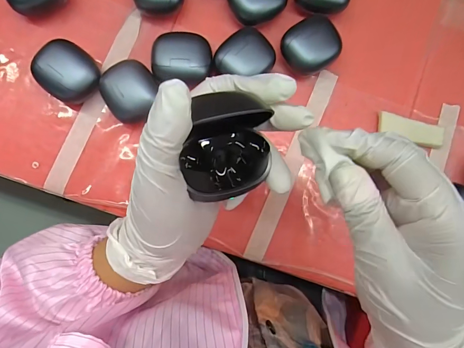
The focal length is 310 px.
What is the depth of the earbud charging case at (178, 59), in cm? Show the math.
Endpoints: (151, 59), (212, 59)
Actual span ≈ 5.9 cm
Apparent span = 212 − 151 = 61 px
Distance = focal length × actual span / apparent span = 310 × 5.9 / 61 = 30.0 cm
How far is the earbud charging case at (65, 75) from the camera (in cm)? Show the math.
Endpoints: (38, 50), (91, 94)
Actual span ≈ 6.5 cm
Apparent span = √((91 − 38)² + (94 − 50)²) = 69 px
Distance = focal length × actual span / apparent span = 310 × 6.5 / 69 = 29.2 cm
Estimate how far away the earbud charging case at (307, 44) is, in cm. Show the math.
Endpoints: (285, 61), (336, 28)
Actual span ≈ 6.0 cm
Apparent span = √((336 − 285)² + (61 − 28)²) = 61 px
Distance = focal length × actual span / apparent span = 310 × 6.0 / 61 = 30.5 cm
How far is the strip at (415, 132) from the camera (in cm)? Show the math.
Endpoints: (378, 122), (443, 139)
Actual span ≈ 6.9 cm
Apparent span = √((443 − 378)² + (139 − 122)²) = 67 px
Distance = focal length × actual span / apparent span = 310 × 6.9 / 67 = 31.9 cm
